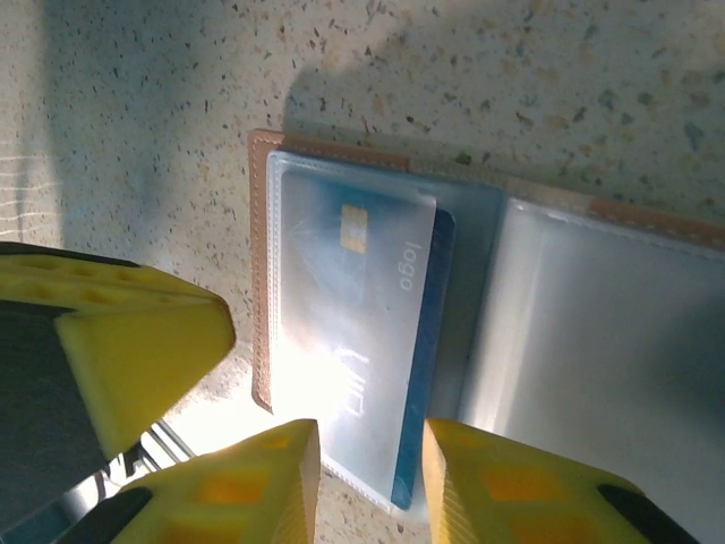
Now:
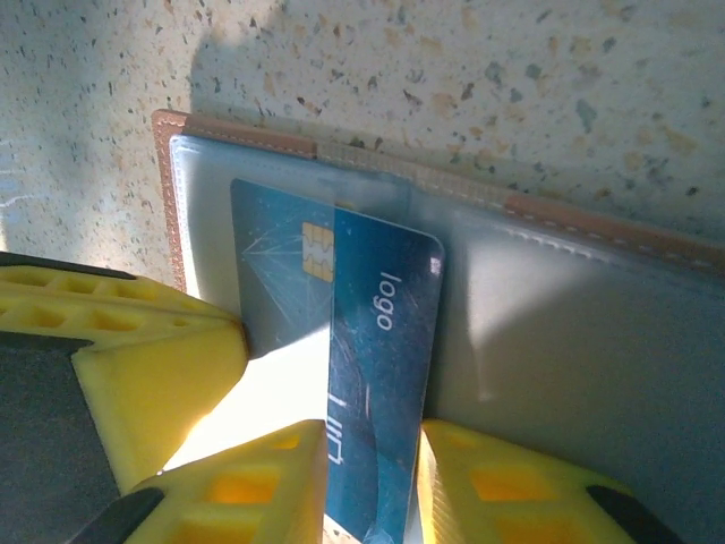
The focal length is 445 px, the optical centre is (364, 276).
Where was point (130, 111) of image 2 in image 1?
[225, 127]
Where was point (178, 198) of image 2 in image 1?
[270, 206]
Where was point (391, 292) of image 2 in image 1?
moved
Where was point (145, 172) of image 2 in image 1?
[233, 183]
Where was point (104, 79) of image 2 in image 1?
[201, 98]
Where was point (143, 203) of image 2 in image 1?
[226, 211]
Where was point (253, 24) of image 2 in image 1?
[368, 52]
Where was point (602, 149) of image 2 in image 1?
[707, 164]
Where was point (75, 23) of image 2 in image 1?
[178, 48]
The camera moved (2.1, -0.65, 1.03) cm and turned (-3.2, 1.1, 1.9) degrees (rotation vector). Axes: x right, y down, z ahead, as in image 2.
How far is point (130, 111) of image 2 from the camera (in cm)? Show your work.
In image 1: (225, 127)
Lens distortion: small
Without the rotation = (225, 127) rotated by (3.2, -1.1, -1.9) degrees = (207, 103)
Shift in x = 207 - 130 = 77 px
Pixels from centre = 207 - 364 = -157 px
Depth = (focal length × move right - pixels from centre × move ahead) / shift = (445 × 2.1 - (-157) × 1.03) / 77 = (934.5 - (-161.71)) / 77 = 1096.21 / 77 = 14.2 cm
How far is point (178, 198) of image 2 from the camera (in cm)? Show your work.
In image 1: (270, 206)
Lens distortion: small
Without the rotation = (270, 206) rotated by (3.2, -1.1, -1.9) degrees = (257, 183)
Shift in x = 257 - 178 = 79 px
Pixels from centre = 257 - 364 = -107 px
Depth = (focal length × move right - pixels from centre × move ahead) / shift = (445 × 2.1 - (-107) × 1.03) / 79 = (934.5 - (-110.21)) / 79 = 1044.71 / 79 = 13.2 cm
